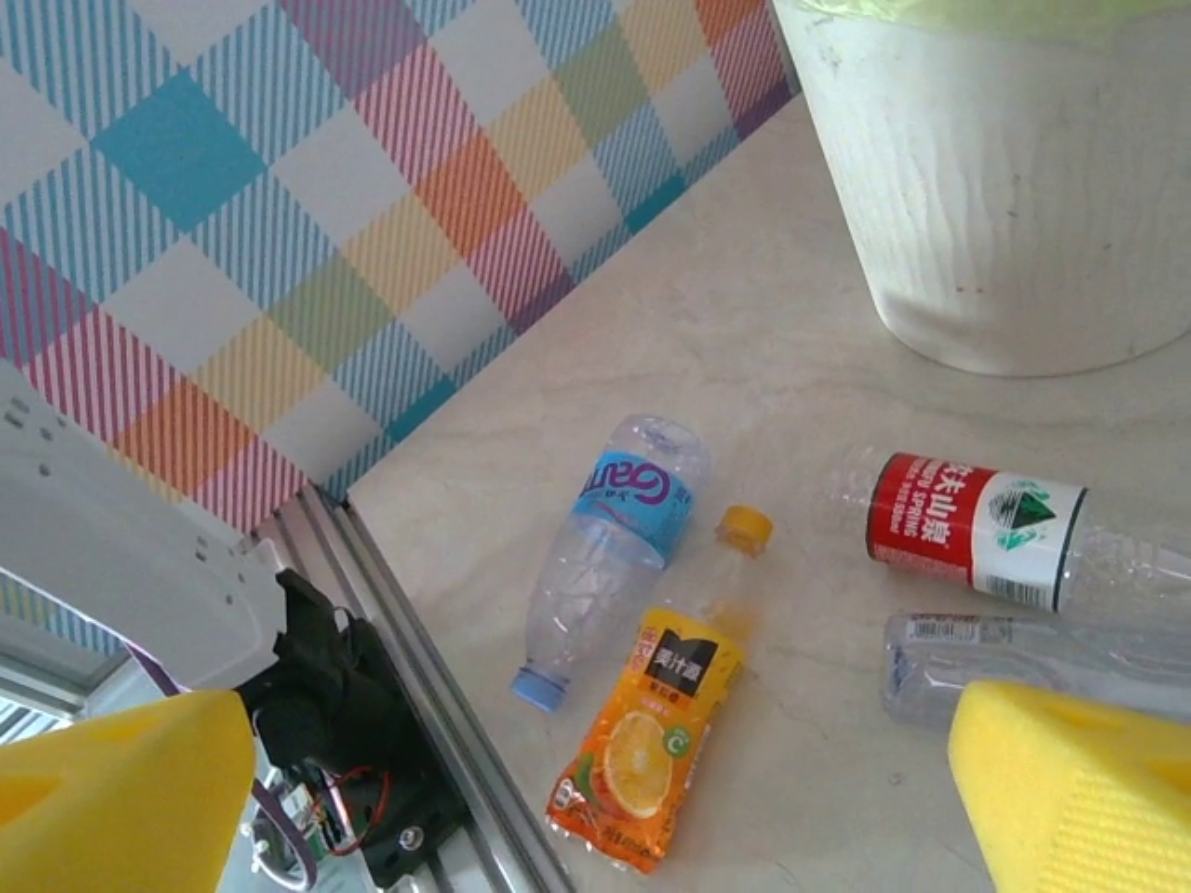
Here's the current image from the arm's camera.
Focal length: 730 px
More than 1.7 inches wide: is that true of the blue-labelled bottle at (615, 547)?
yes
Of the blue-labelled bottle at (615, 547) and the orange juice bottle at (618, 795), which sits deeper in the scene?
the blue-labelled bottle
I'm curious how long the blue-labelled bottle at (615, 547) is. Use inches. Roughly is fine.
8 inches
